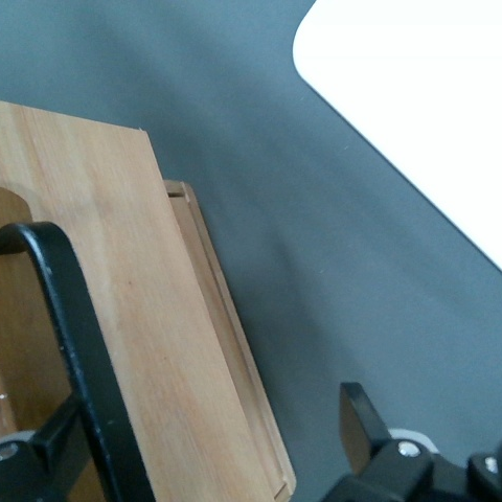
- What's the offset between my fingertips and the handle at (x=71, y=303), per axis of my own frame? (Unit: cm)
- The handle at (x=71, y=303) is 4.4 cm to the left, 4.0 cm up and 2.3 cm back.
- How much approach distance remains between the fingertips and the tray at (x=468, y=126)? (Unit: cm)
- Something like 15.3 cm.
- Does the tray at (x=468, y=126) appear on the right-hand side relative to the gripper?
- Yes.
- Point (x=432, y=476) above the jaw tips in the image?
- No.
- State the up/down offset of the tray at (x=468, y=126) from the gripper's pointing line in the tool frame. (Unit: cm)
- You need 12.6 cm up.
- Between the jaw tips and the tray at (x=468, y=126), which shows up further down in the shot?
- In the shot, the jaw tips appear further down.
